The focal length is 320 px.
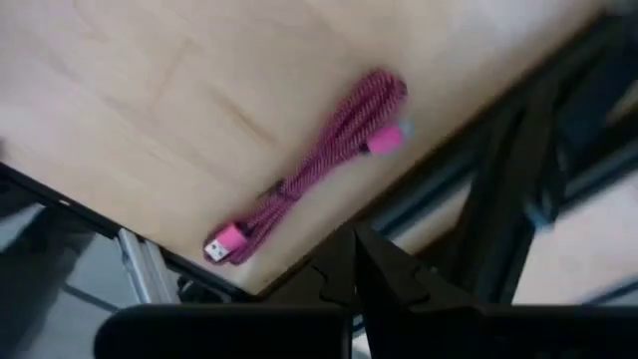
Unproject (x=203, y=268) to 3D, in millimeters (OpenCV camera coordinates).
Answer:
(-87, 65, 240)

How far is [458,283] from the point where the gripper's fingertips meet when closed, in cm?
4.6

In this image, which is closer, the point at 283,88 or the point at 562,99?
the point at 562,99

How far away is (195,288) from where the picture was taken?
240 millimetres

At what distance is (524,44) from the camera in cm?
14.6

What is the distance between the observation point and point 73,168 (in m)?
0.194

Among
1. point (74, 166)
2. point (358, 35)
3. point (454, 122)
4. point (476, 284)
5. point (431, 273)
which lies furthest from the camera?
point (74, 166)

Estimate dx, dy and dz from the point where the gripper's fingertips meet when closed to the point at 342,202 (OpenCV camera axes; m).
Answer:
(0.004, -0.005, 0.093)

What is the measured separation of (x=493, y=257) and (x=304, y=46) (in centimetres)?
12.0

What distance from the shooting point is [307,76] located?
0.158 m

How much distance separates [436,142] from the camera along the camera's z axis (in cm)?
17.6

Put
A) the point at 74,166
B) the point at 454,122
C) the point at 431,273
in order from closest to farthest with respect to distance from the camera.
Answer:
the point at 431,273 < the point at 454,122 < the point at 74,166

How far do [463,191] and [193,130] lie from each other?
6.05 inches

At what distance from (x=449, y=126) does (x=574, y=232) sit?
125 millimetres

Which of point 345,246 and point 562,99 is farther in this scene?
point 562,99

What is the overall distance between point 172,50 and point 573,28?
0.600 ft

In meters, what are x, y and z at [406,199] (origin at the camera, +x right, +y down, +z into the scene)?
(0.048, 0.010, 0.180)

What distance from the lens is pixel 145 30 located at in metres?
0.148

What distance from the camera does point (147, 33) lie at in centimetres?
14.9

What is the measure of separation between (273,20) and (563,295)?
288 millimetres

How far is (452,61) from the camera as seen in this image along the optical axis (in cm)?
15.1

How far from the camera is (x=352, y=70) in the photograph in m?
0.156

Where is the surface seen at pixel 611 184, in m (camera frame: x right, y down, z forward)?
(0.160, 0.002, 0.174)

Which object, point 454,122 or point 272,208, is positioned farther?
point 272,208

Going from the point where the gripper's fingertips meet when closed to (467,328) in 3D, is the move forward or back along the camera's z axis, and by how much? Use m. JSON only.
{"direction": "back", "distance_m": 0.071}

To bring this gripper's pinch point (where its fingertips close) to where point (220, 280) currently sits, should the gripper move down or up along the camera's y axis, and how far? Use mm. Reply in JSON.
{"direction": "down", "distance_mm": 57}

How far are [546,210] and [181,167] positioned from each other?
7.24 inches
